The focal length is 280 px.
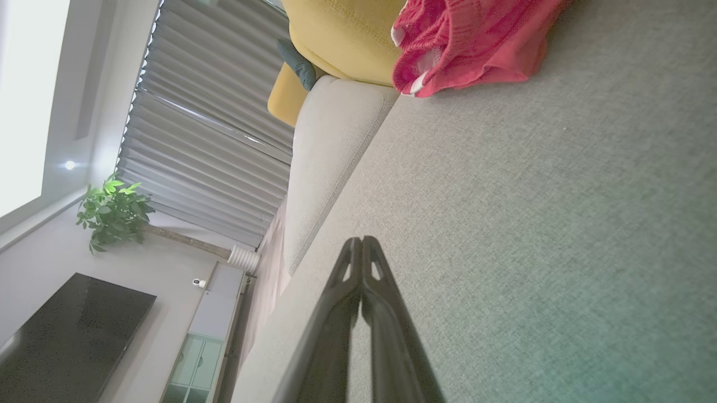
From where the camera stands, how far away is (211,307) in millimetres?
2629

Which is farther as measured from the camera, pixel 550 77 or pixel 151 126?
pixel 151 126

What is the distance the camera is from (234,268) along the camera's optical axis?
3.232 metres

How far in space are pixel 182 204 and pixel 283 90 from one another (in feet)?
7.921

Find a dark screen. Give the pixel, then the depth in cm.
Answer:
(68,331), 201.0 cm

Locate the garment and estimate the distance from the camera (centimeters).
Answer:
(470, 38), 16.6 centimeters

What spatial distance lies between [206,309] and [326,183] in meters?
2.522

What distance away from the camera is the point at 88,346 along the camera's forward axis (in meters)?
2.010

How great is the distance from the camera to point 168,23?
2.894 m

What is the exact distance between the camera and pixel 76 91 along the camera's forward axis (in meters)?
2.602

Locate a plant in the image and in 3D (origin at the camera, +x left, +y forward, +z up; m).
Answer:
(111, 210), at (2.629, 2.852, 0.146)

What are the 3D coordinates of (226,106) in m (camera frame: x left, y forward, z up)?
(1.646, 3.381, 1.462)

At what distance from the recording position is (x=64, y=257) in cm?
250.5

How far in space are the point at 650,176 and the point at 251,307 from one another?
3.117 meters

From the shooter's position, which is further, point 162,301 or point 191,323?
point 162,301

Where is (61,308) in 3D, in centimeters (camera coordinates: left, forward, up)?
(240.1, 210.2, -68.5)

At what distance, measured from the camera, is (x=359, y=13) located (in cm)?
45.0

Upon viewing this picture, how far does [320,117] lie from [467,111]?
0.969 m

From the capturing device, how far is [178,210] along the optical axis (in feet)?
12.765

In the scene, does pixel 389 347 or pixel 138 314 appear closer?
pixel 389 347
